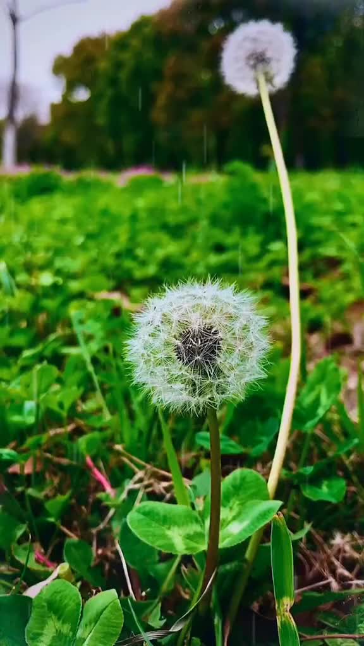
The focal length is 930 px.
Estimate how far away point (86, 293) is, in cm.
58.3
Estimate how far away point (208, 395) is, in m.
0.292
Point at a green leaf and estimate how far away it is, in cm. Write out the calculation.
Location: (242, 506)
Edge pixels: (227, 546), (256, 472)
Size in pixels = √((256 - 227)² + (546 - 472)²) = 79 px
Physical size ≈ 2.8 cm
Depth = focal length · physical size / size in pixels = 930 · 2.8 / 79 = 33.0 cm
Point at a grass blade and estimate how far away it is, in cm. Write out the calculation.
Location: (174, 464)
Edge pixels: (159, 410), (186, 506)
Size in pixels = √((186 - 159)² + (506 - 410)²) = 100 px
Physical size ≈ 3.6 cm
Depth = focal length · physical size / size in pixels = 930 · 3.6 / 100 = 33.5 cm
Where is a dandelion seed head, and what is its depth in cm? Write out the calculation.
Location: (198, 346)
Edge pixels: (133, 376), (260, 316)
Size in pixels = √((260 - 133)² + (376 - 316)²) = 140 px
Physical size ≈ 4.5 cm
Depth = focal length · physical size / size in pixels = 930 · 4.5 / 140 = 29.9 cm
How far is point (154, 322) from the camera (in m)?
0.306
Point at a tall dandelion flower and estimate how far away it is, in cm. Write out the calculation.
Location: (270, 74)
Edge pixels: (225, 640), (266, 20)
Size in pixels = √((266 - 225)² + (640 - 20)²) = 621 px
Physical size ≈ 29.4 cm
Depth = focal length · physical size / size in pixels = 930 · 29.4 / 621 = 44.0 cm
